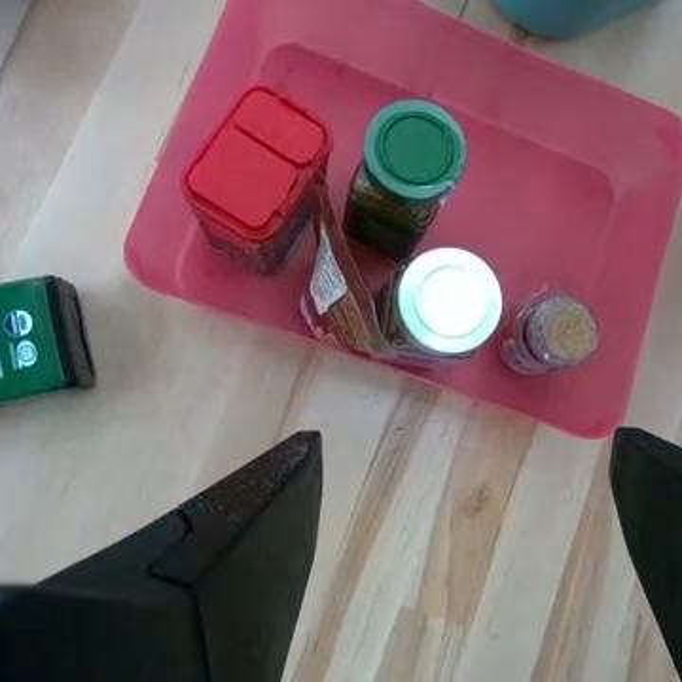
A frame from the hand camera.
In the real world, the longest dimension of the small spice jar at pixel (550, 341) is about 54 mm.
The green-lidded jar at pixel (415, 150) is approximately 38 mm in width.
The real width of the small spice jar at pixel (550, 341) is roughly 37 mm.
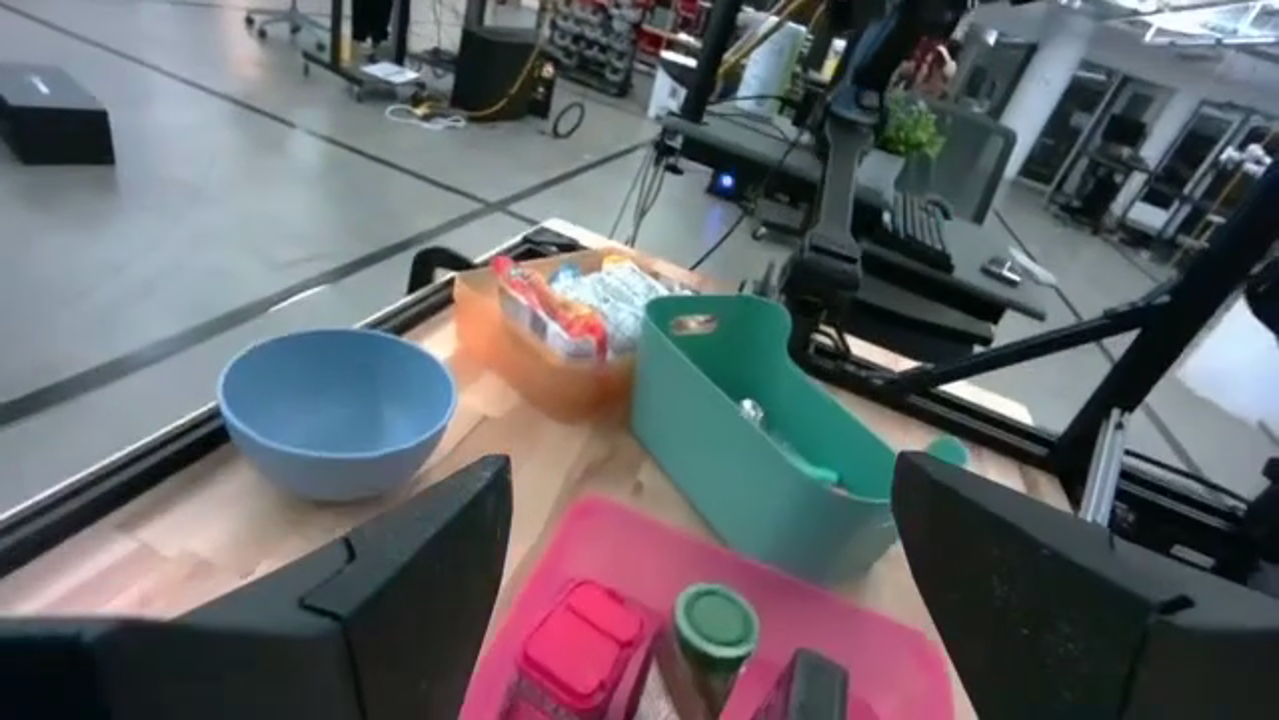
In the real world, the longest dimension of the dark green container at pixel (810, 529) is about 289 mm.
